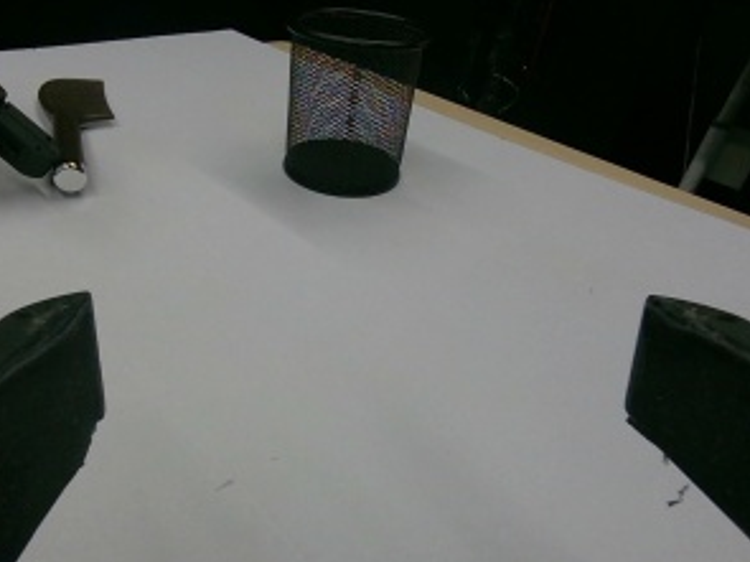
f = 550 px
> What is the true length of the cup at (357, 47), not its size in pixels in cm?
12.2
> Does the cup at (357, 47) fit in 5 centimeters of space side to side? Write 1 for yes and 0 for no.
0
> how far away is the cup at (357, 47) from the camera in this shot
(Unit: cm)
30.5
